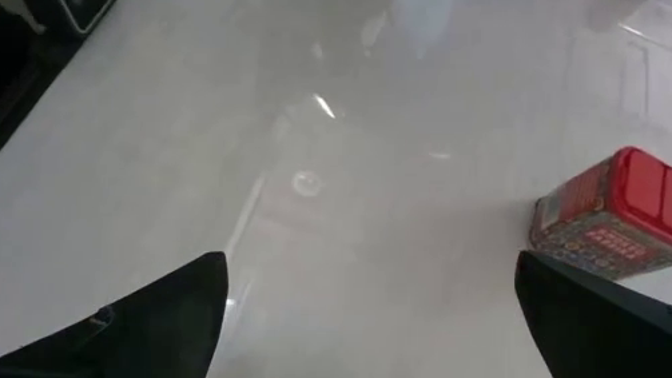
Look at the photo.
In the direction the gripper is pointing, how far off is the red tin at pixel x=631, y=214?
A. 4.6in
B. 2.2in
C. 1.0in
A.
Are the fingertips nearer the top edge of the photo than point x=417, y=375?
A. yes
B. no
A.
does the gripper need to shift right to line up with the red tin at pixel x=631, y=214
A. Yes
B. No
A.
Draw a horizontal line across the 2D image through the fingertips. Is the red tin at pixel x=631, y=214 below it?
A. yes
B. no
B.
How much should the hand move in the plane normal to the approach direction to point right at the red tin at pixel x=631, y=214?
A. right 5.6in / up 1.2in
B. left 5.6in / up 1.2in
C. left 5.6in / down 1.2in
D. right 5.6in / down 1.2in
D.
